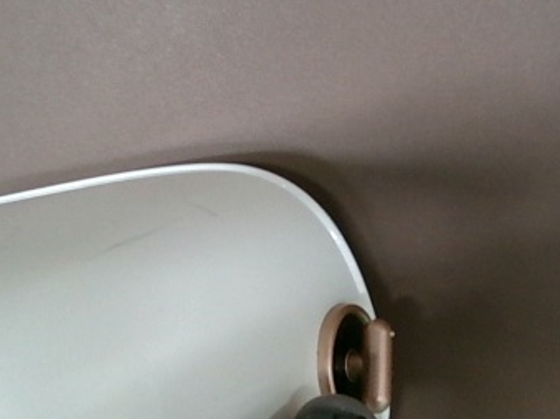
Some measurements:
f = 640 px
What depth would a depth sensor at the camera report for the round copper-coloured knob? Answer: The z-distance from the camera to the round copper-coloured knob is 19.5 centimetres.
What's the distance from my viewpoint to point (243, 268)? Answer: The depth of point (243, 268) is 17.5 centimetres.
